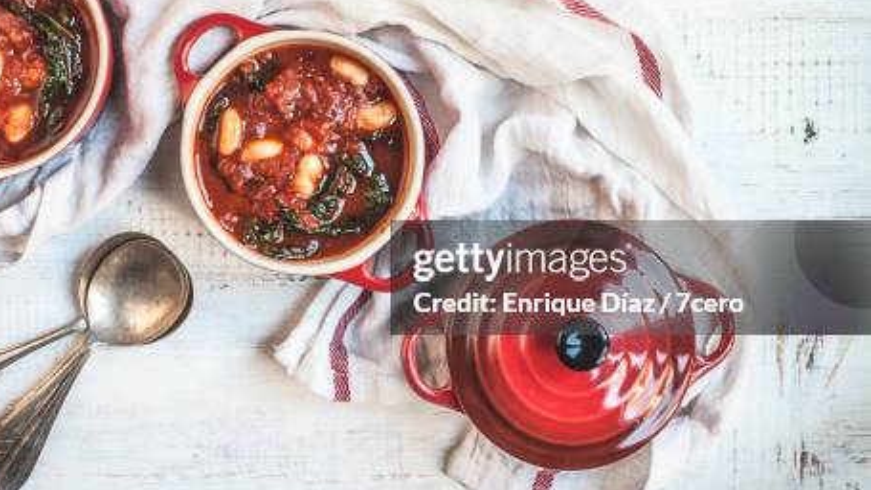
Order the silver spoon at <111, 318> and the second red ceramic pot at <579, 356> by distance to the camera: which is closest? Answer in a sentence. It looks like the second red ceramic pot is nearer.
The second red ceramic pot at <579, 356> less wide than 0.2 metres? Yes
